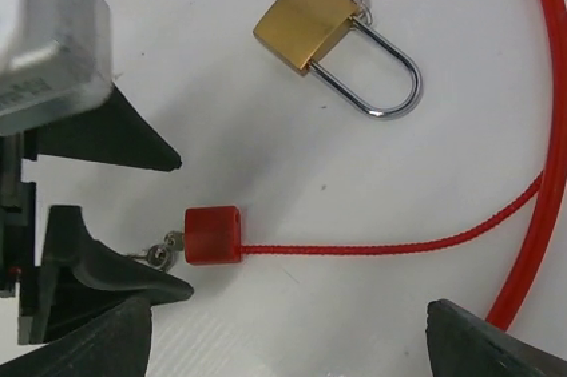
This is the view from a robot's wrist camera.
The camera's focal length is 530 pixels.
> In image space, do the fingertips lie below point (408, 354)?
no
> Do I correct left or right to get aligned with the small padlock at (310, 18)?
right
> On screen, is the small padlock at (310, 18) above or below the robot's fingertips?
above
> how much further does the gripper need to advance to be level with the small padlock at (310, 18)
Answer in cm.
25.1
